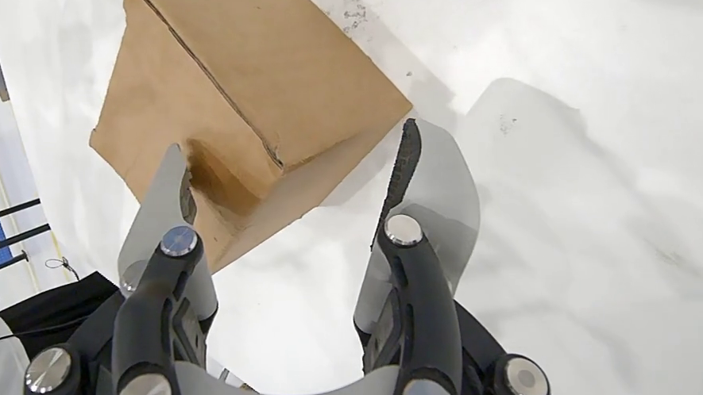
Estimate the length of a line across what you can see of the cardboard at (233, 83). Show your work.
Physical size ≈ 10.7 cm
Opposite edges: (131, 190), (311, 2)
Size in the image = √((311 − 131)² + (190 − 2)²) = 260 px
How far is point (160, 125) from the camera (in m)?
0.13
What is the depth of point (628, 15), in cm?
10.0
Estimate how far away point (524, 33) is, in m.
0.12
